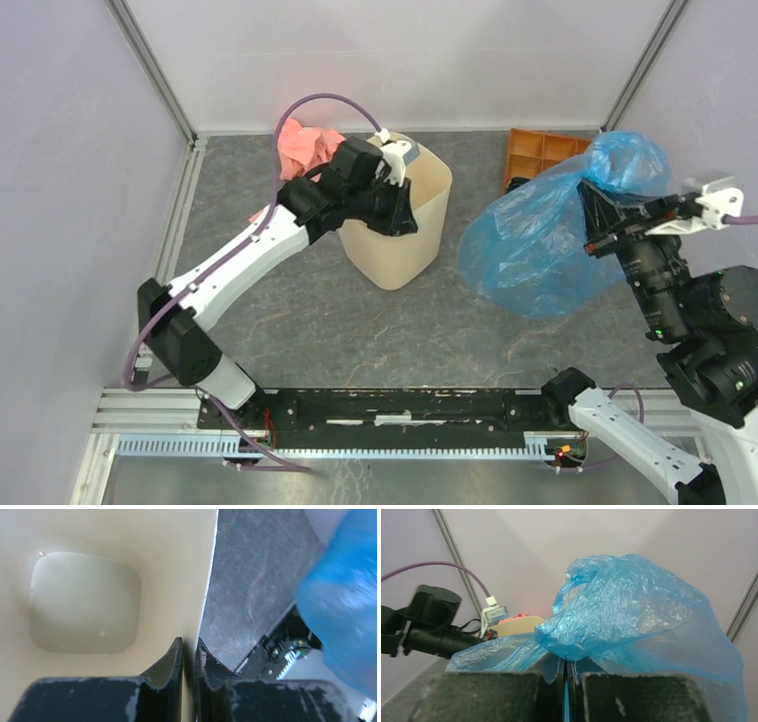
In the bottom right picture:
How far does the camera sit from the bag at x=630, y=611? 3.5 in
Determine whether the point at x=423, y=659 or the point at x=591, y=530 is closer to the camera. The point at x=591, y=530
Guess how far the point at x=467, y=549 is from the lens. 35.7 in
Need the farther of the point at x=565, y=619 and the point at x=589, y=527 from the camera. The point at x=589, y=527
